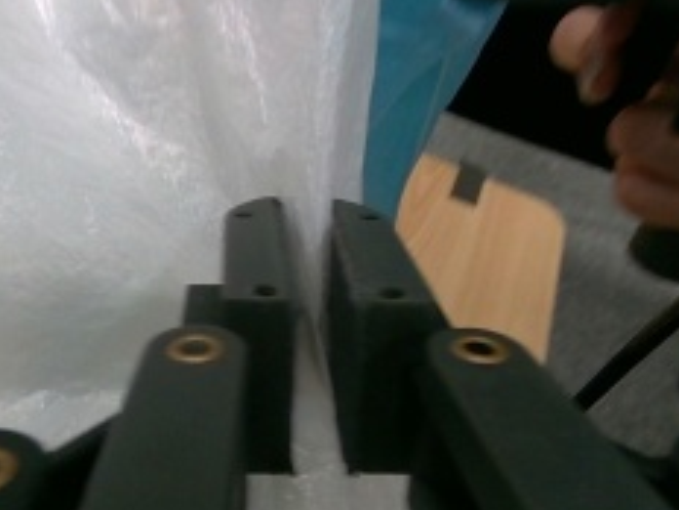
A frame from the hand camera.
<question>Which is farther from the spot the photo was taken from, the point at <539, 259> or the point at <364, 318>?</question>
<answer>The point at <539, 259></answer>
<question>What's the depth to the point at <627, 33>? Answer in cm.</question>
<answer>17.7 cm</answer>
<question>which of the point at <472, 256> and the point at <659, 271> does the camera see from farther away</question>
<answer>The point at <472, 256></answer>
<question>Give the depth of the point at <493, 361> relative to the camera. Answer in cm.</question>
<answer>6.4 cm</answer>
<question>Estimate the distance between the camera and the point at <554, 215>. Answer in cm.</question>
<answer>49.0 cm</answer>
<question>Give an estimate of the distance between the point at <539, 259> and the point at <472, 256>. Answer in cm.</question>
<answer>5.1 cm</answer>
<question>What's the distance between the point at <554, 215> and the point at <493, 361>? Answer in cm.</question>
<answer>45.0 cm</answer>
